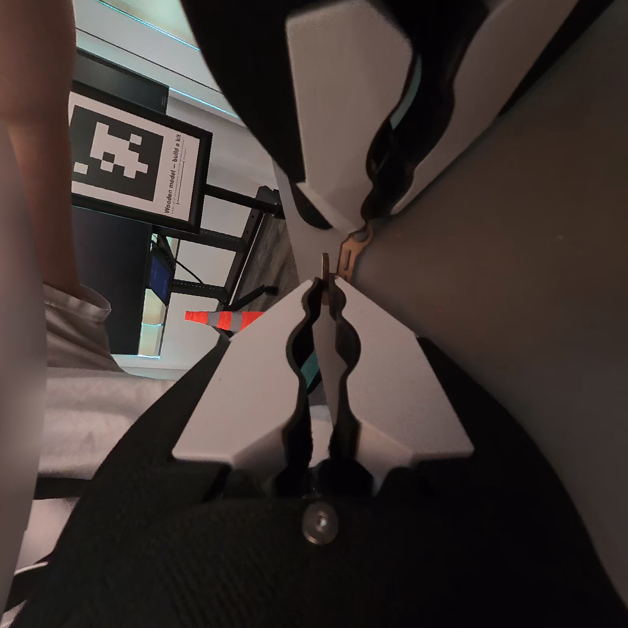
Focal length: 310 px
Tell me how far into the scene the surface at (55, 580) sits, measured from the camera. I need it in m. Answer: 0.05 m, roughly.
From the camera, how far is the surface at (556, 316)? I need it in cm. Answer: 8 cm or so.
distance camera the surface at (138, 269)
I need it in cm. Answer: Looks like 158 cm.
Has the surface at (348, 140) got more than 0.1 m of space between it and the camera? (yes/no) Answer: no
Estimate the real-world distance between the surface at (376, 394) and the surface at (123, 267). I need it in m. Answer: My estimate is 1.77 m.
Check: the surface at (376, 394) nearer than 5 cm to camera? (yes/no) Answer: no
